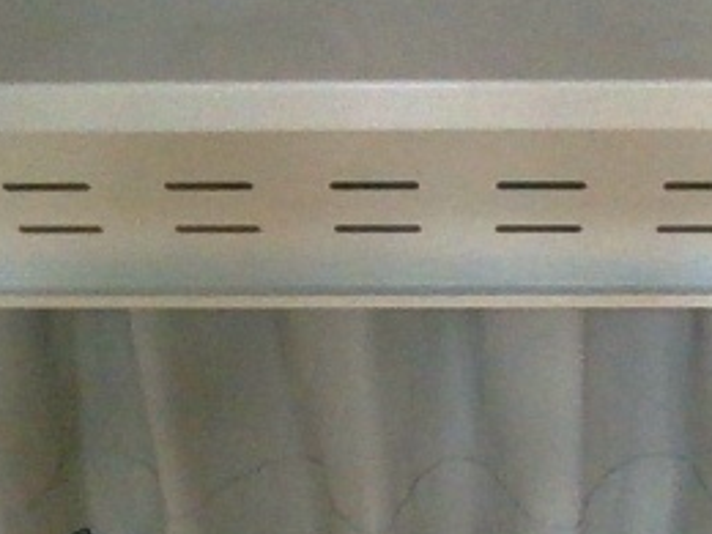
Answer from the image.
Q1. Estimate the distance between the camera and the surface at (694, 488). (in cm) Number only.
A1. 77.3

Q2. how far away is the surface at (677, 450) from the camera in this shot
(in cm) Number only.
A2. 76.4

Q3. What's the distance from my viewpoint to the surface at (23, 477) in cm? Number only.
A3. 75.6

